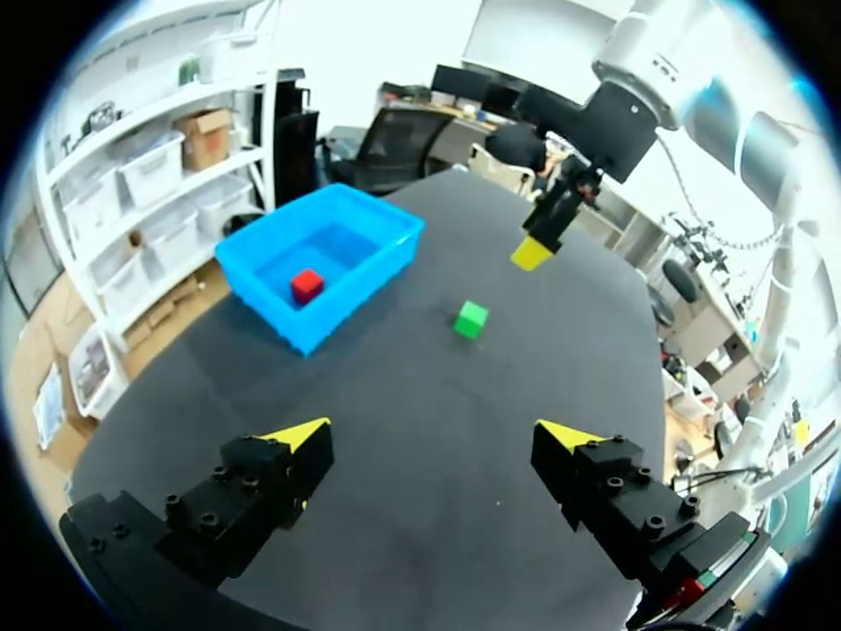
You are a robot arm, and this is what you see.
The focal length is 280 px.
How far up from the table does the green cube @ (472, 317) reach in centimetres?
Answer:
2.9 cm
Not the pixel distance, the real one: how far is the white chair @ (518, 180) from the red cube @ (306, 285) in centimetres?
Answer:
164.4 cm
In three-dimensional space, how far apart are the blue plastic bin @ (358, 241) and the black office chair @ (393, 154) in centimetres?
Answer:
102.2 cm
